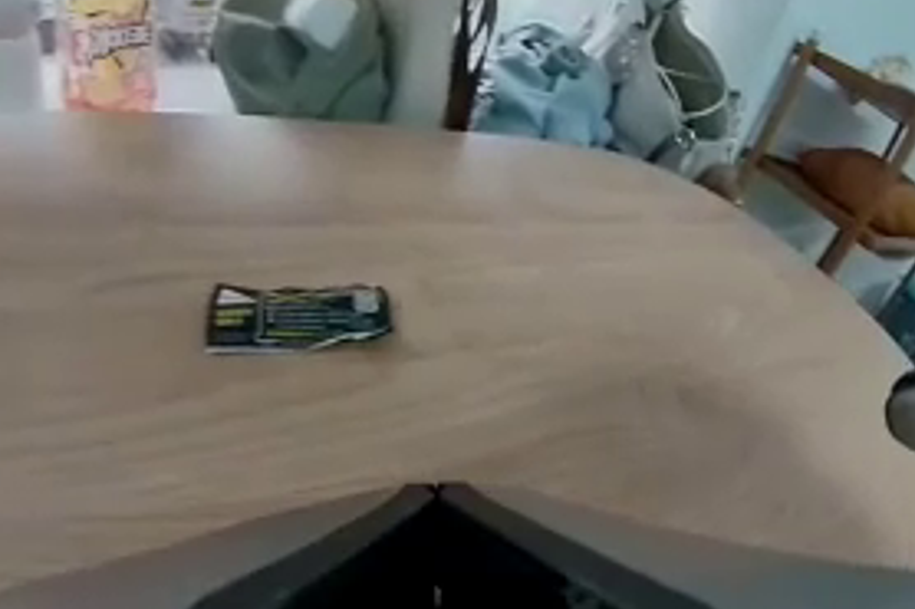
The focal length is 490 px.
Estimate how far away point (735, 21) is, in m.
0.754
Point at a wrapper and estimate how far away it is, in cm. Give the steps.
Position in the image: (294, 317)
Opposite edges: (205, 317), (393, 317)
Size in pixels = 393 - 205 = 188 px
True size ≈ 8.8 cm
Depth = focal length × true size / size in pixels = 490 × 8.8 / 188 = 22.9 cm
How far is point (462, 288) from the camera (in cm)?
29.0
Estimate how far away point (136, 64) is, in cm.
44.1
